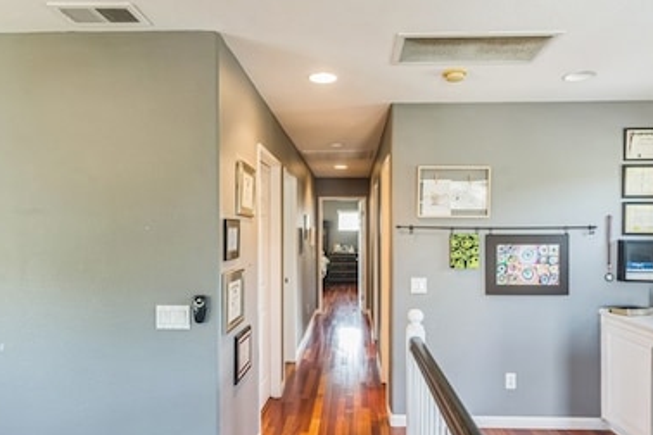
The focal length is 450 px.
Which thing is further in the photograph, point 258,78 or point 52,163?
point 258,78

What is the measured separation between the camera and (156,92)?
223 centimetres

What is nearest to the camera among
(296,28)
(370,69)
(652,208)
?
(296,28)

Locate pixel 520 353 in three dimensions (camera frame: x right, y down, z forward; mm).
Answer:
(1462, 1022, 3263)

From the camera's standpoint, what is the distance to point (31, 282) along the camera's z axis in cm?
222

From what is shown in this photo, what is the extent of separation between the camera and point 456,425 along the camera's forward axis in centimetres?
124

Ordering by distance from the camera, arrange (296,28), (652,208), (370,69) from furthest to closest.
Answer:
(652,208), (370,69), (296,28)

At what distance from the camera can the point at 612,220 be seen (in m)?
3.25

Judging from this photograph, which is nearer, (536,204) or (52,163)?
(52,163)

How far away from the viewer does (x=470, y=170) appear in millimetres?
3352

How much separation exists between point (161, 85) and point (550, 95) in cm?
258

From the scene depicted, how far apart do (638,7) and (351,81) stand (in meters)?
1.52

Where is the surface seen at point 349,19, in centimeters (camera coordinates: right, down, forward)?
(11, -88, 205)

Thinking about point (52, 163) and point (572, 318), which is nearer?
point (52, 163)

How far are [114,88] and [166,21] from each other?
1.38ft

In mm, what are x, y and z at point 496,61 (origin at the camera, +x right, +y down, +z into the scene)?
(948, -859, 2508)

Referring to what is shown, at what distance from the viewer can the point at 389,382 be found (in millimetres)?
3382

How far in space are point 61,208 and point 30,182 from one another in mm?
200

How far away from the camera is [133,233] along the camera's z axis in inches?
87.0

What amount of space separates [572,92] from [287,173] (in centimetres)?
250

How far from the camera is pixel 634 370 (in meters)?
2.80

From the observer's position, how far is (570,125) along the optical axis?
331 cm

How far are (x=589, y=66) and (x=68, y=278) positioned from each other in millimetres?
3057
